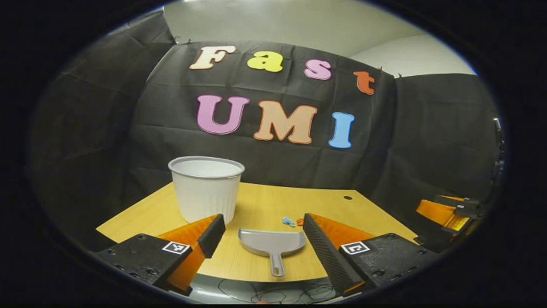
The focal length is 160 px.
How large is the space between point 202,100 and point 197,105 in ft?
0.139

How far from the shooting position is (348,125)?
0.753 m

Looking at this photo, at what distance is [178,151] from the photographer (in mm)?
734

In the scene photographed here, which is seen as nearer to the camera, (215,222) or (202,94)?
(215,222)

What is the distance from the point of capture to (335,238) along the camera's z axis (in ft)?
0.281

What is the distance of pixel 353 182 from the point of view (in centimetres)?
81.5

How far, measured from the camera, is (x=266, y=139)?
0.761 m

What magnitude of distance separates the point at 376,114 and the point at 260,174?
0.744m

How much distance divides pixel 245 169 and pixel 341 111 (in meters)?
0.596

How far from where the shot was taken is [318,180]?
813mm

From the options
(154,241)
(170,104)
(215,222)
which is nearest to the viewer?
(154,241)

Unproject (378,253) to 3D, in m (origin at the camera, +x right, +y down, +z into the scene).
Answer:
(0.054, 0.056, 0.051)

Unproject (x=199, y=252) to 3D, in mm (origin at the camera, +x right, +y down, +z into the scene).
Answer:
(-46, 70, 73)

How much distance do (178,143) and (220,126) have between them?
0.854ft

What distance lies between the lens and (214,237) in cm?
10.3

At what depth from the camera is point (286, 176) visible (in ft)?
2.638
